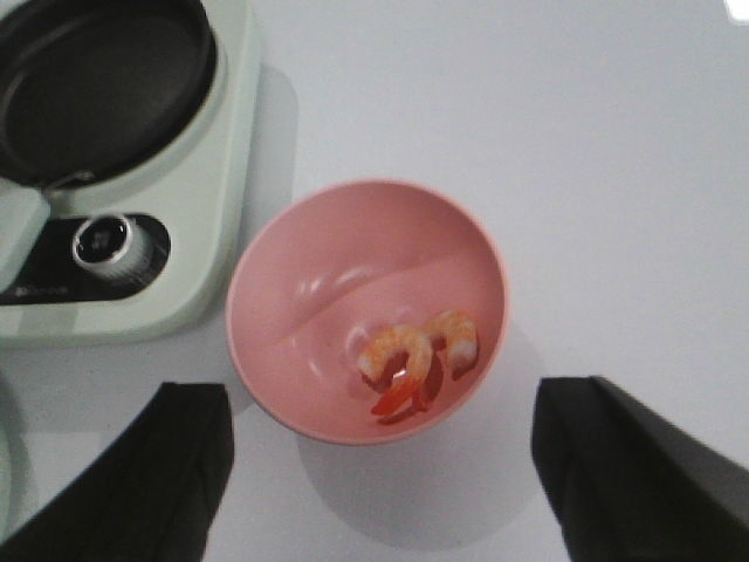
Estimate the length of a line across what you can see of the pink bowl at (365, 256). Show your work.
Real size ≈ 13.0 cm
Edge pixels: (227, 312), (506, 312)
Size in pixels = 506 − 227 = 279 px
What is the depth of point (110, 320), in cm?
28.7
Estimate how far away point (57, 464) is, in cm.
32.2
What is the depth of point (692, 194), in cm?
32.7
